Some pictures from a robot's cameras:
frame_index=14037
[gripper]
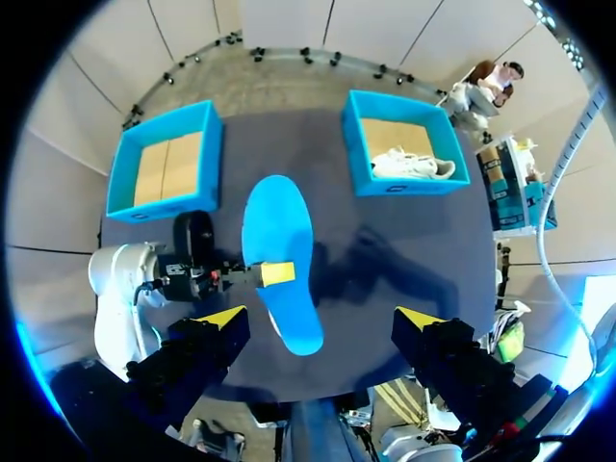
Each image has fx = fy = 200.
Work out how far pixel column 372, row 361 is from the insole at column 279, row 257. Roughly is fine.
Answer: approximately 540 mm
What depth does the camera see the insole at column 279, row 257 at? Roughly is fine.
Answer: approximately 240 mm
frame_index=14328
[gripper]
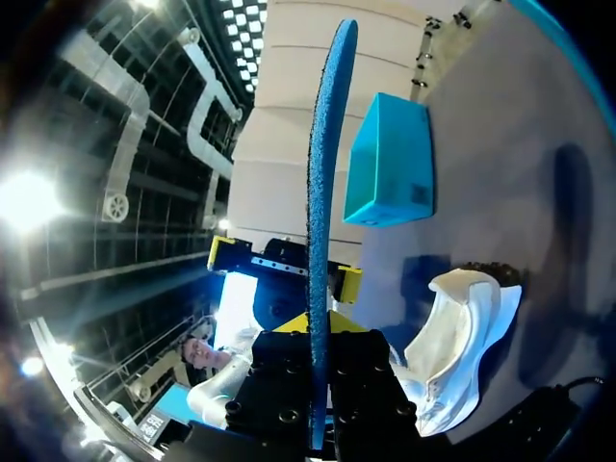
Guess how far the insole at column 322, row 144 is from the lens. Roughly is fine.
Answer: approximately 59 mm
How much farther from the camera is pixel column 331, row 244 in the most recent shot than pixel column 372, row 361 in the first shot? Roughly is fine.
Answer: 1450 mm
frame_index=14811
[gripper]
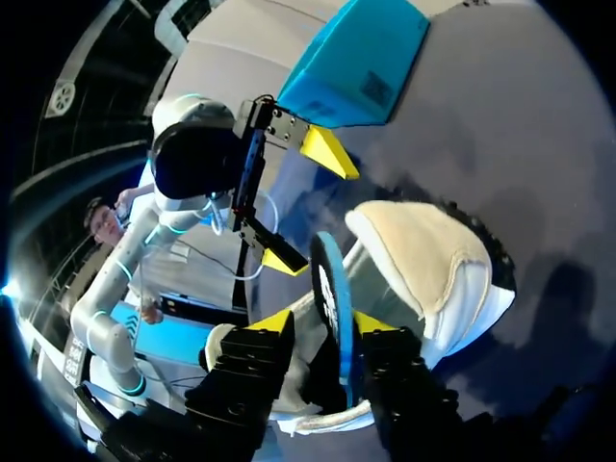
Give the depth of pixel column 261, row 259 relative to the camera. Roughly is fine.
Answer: approximately 177 mm
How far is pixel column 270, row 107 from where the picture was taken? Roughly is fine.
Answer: approximately 131 mm
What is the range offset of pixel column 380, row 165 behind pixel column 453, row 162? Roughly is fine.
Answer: approximately 96 mm
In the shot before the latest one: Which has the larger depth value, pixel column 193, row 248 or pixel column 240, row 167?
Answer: pixel column 193, row 248
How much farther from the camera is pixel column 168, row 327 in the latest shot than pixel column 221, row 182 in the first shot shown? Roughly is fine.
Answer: 1276 mm
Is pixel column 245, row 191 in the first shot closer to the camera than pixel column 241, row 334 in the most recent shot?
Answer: no
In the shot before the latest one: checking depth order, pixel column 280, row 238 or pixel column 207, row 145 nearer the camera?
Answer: pixel column 280, row 238
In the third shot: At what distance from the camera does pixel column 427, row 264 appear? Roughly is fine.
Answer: approximately 63 mm
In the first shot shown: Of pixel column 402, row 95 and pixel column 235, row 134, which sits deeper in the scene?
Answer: pixel column 402, row 95
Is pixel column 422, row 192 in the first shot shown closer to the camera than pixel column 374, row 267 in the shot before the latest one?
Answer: yes
